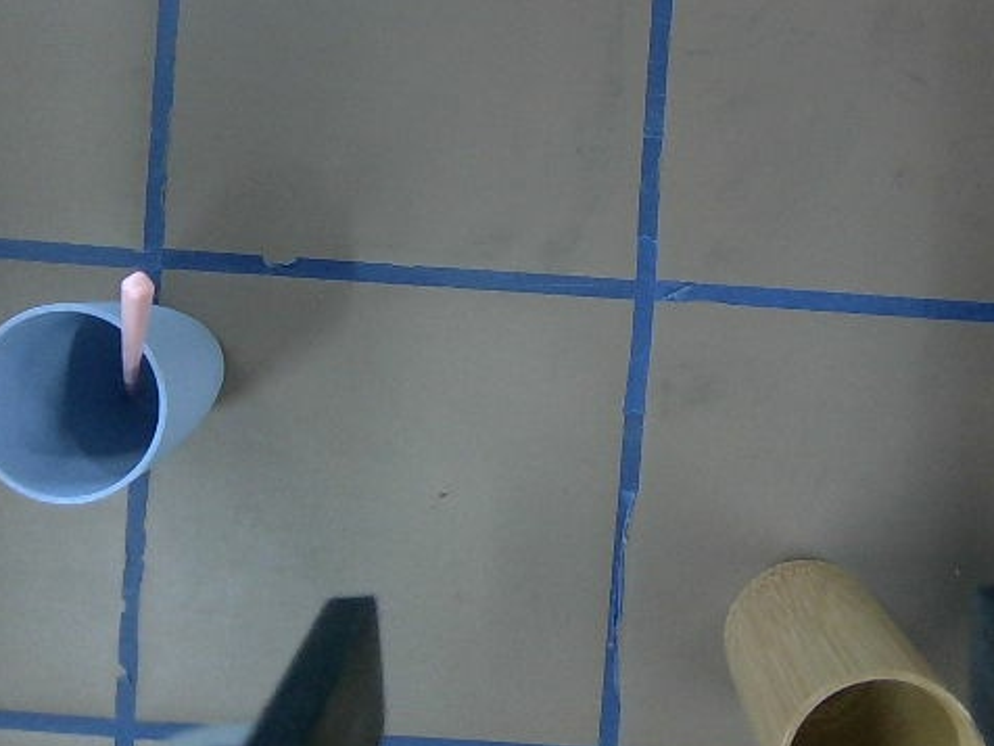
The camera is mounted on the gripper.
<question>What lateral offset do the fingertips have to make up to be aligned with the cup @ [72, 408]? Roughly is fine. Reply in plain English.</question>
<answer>The horizontal offset in the image from the tool tip to the cup @ [72, 408] is 25 cm to the left.</answer>
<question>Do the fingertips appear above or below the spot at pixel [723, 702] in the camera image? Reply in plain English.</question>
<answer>The fingertips appear above the spot at pixel [723, 702] in the camera image.</answer>
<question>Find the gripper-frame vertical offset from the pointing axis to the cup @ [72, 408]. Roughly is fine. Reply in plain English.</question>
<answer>For the arm to point straight at the cup @ [72, 408], its up/down shift in the gripper's frame is 4 cm down.</answer>
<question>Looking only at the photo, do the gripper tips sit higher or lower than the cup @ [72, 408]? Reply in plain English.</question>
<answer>The gripper tips are lower in the photo.</answer>
